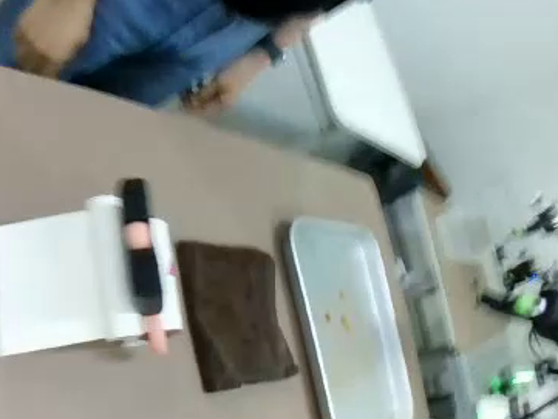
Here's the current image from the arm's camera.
- Would you say the spot at pixel (436, 124) sits under 300 centimetres away from the camera? Answer yes or no.
- no
- Tell me the distance from the viewpoint to the spot at pixel (110, 357). Measure in centimeters.
- around 46.6 centimetres
- From where this photo was taken, how far away is the spot at pixel (167, 325)? Measure in centimeters.
- around 46.2 centimetres
- Checking: how far is the spot at pixel (48, 223) from my camera right now? Measure in centimeters.
- around 40.9 centimetres
- Need depth of the spot at pixel (141, 396) from the camera. Measure in centimeters.
- around 48.0 centimetres
